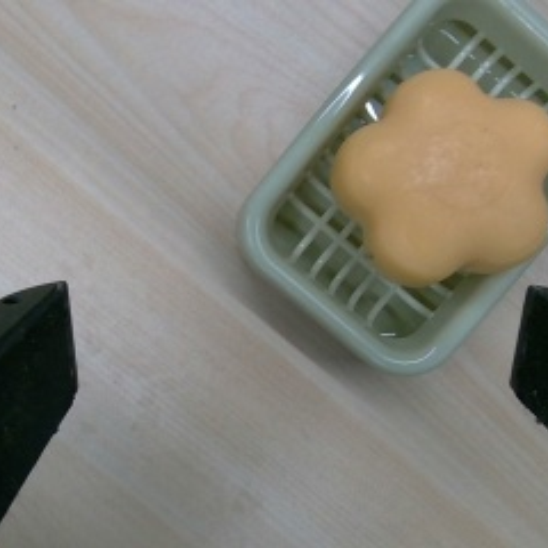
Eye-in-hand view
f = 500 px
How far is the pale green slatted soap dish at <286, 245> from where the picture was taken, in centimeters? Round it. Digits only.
18
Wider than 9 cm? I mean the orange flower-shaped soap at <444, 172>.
No
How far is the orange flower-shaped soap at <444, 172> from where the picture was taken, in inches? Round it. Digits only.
6
